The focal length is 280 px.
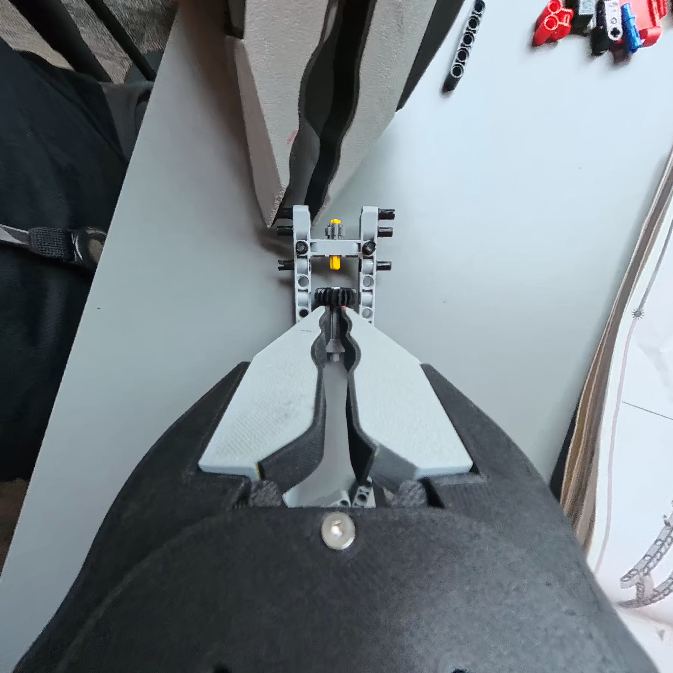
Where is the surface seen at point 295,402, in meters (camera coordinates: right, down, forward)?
(-0.012, 0.019, 0.081)

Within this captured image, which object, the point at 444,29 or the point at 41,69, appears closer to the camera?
the point at 444,29

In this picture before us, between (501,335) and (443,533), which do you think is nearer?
(443,533)

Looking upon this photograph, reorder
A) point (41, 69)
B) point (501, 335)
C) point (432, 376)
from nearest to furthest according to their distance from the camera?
point (432, 376)
point (501, 335)
point (41, 69)

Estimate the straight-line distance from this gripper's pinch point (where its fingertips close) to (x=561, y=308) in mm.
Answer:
127

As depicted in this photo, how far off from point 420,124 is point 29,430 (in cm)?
28.9

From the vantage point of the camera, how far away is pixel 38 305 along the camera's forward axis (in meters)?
0.15

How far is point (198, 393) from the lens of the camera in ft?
0.51

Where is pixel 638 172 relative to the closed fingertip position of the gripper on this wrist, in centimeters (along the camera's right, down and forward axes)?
(16.7, -7.6, 0.3)

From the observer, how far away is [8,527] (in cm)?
81.9

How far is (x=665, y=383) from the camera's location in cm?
15.3

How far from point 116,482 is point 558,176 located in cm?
29.6

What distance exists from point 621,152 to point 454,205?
0.317 feet

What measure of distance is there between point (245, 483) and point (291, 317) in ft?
0.34

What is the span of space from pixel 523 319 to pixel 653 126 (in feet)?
0.41

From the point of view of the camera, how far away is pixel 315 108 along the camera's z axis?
0.449ft

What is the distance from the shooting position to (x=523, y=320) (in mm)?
159

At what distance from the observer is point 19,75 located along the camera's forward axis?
6.42 inches

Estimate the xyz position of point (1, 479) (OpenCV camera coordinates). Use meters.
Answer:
(-0.241, 0.103, 0.204)

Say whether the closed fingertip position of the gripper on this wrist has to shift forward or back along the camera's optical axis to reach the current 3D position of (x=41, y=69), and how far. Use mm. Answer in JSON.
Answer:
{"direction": "forward", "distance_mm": 60}

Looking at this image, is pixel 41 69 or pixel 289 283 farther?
pixel 41 69

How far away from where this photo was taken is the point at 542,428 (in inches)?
6.39

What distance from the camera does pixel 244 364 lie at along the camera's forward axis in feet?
0.31

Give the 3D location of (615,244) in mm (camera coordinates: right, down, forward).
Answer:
(156, -51, 158)

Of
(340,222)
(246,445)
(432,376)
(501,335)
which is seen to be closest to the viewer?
(246,445)

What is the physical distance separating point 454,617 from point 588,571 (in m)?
0.03

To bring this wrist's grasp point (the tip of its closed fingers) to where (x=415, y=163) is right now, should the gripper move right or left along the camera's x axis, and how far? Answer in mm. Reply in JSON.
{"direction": "right", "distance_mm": 43}
